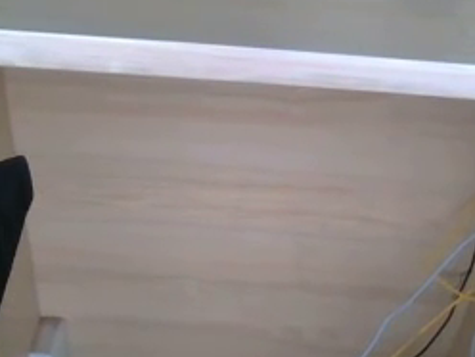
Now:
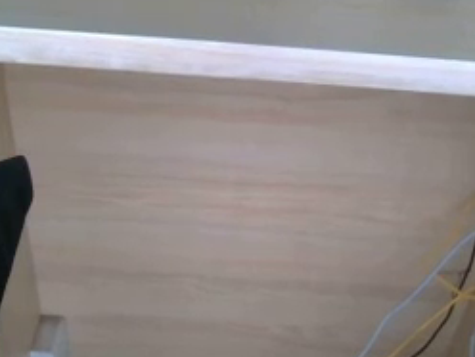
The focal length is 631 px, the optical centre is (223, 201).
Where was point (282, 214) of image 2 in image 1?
[283, 215]
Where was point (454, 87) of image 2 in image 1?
[458, 91]
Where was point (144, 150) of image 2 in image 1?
[144, 152]
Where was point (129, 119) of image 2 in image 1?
[129, 121]
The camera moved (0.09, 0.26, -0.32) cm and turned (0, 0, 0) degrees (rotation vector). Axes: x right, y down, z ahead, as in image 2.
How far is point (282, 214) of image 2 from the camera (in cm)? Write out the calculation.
Match in image 1: (283, 215)
Lens distortion: small
Corrected for the turn = (283, 215) rotated by (0, 0, 0) degrees = (283, 215)
Parallax in x = 283 - 282 = 1 px, too small to triangulate
Depth ~ 90.1 cm
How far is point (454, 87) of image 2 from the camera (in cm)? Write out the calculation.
Match in image 1: (458, 91)
Lens distortion: small
Corrected for the turn = (458, 91) rotated by (0, 0, 0) degrees = (458, 91)
Parallax in x = 458 - 454 = 4 px, too small to triangulate
Depth ~ 30.3 cm
